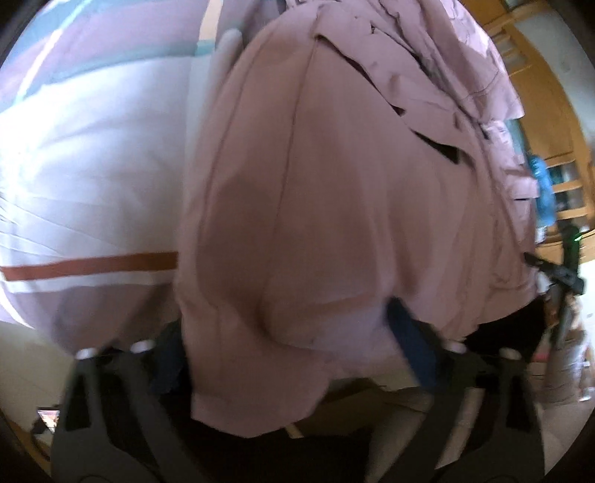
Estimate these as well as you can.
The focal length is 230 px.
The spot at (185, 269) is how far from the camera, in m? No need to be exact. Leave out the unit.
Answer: 0.08
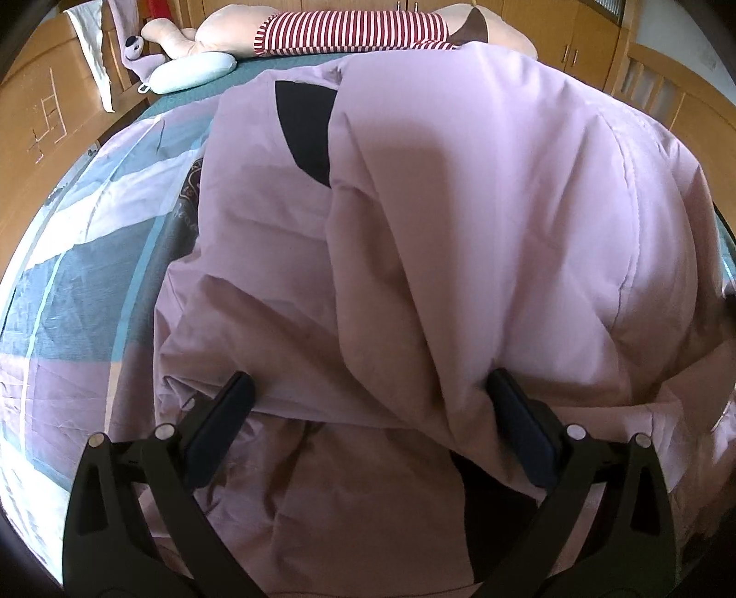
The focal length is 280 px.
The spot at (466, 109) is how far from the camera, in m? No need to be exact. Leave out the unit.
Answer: 0.10
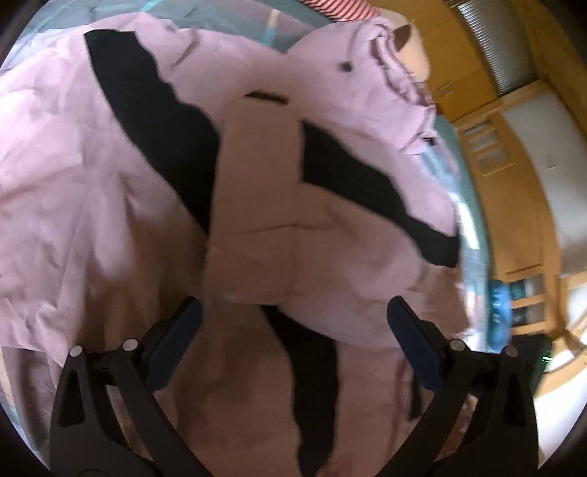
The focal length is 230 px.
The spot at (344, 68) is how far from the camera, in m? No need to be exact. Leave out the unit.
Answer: 0.20
